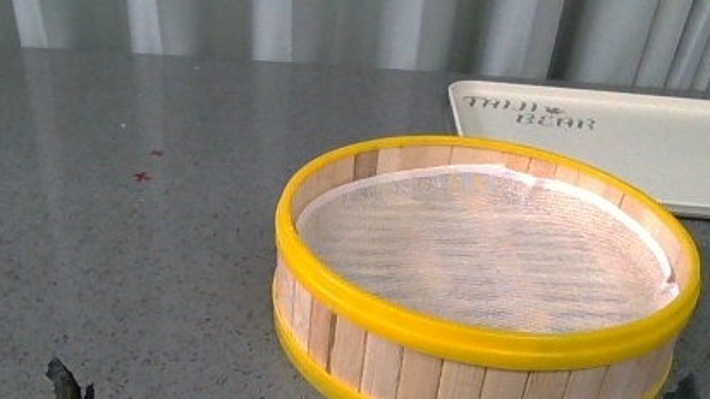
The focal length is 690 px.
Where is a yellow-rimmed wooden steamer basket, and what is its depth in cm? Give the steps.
Pixel: (490, 386)
Opposite edges: (276, 252), (674, 340)
Apparent span = √((674 − 276)² + (340 − 252)²) = 408 px
True span ≈ 18.2 cm
Depth = focal length × true span / apparent span = 690 × 18.2 / 408 = 30.8 cm
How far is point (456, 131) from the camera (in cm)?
64.3
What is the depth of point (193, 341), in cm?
36.1
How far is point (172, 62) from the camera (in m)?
0.783
